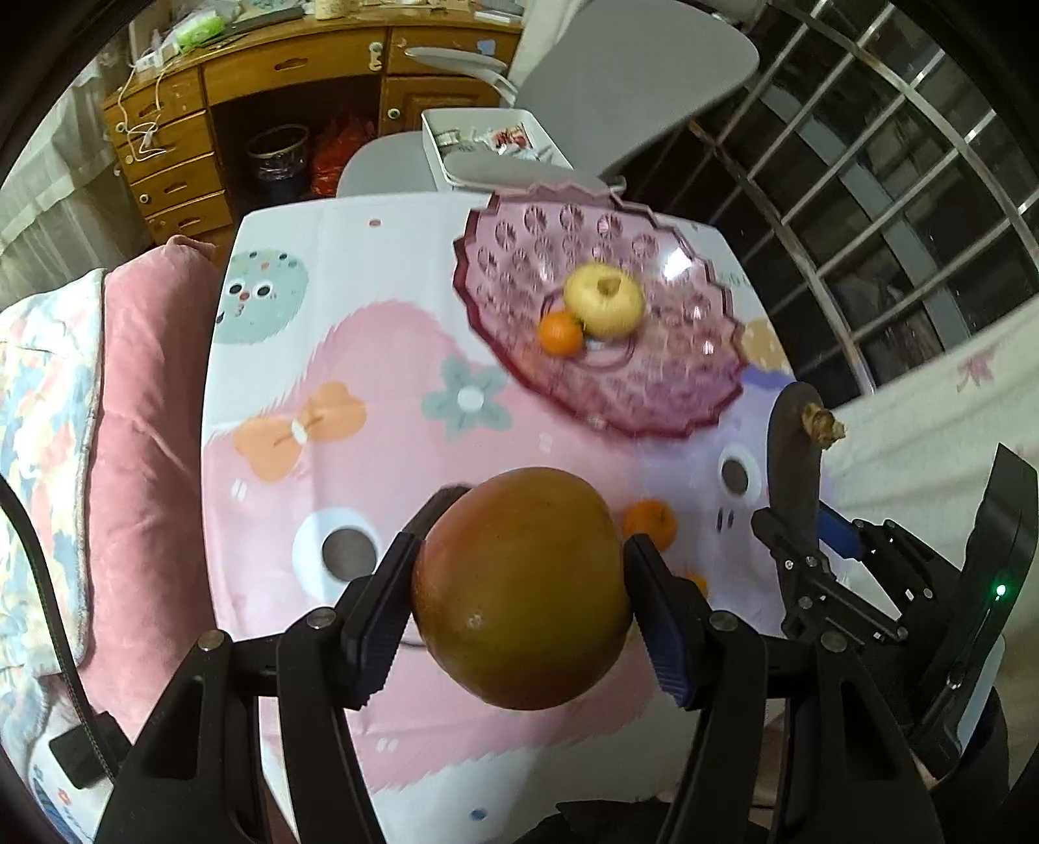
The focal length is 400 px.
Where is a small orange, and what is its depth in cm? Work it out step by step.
Location: (560, 335)
Edges: (536, 333), (584, 333)
Apparent size = 584 - 536 = 48 px
Physical size: about 4.0 cm
Distance = focal length * physical size / apparent size = 400 * 4.0 / 48 = 33.3 cm
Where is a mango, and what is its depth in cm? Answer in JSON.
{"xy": [523, 588], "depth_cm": 7.8}
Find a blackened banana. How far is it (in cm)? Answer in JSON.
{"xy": [793, 455], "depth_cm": 15.4}
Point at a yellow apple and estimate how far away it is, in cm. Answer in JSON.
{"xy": [604, 300], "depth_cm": 31.6}
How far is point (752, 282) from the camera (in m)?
0.60
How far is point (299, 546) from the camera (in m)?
0.25
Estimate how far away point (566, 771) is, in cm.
23.7
